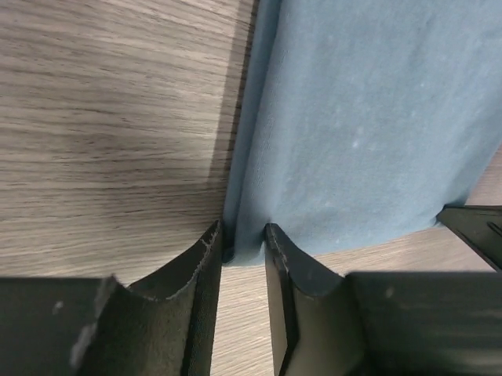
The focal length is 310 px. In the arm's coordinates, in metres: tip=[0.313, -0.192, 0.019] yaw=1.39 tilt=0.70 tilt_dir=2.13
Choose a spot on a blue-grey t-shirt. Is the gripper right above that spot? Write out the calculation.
Blue-grey t-shirt: pixel (361, 117)
Where the gripper would land: (244, 227)
Error right in the picture ≈ 0.073 m
Error up in the picture ≈ 0.046 m
Picture right, in the arm's axes = (cos(yaw), sin(yaw)) = (cos(1.39), sin(1.39)) = (0.180, 0.984)
Picture up, in the arm's axes = (-sin(yaw), cos(yaw)) = (-0.984, 0.180)
Move = error right × picture right + error up × picture up = 0.073 × (0.180, 0.984) + 0.046 × (-0.984, 0.180) = (-0.032, 0.080) m
Target = tip + move = (0.313, -0.192) + (-0.032, 0.080) = (0.281, -0.112) m
Distance to move = √((-0.032)² + 0.080²) = 0.086 m
Lined up (within 0.02 m)? 0.086 ≥ 0.02, so no
